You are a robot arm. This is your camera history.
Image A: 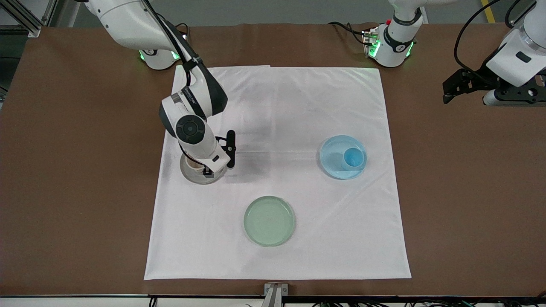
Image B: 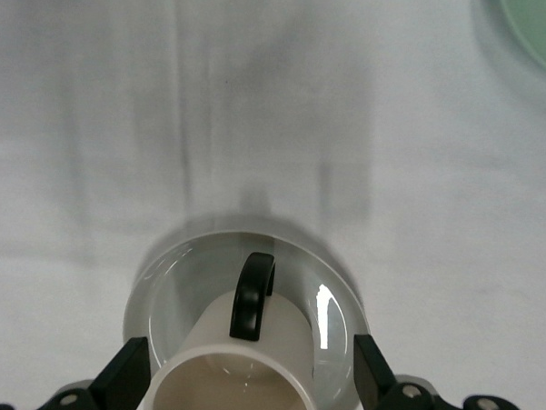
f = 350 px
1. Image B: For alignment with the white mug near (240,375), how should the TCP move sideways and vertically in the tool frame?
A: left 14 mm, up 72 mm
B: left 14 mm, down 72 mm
B
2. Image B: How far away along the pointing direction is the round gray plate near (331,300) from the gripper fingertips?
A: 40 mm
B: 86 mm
B
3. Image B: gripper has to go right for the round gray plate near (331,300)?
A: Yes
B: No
A
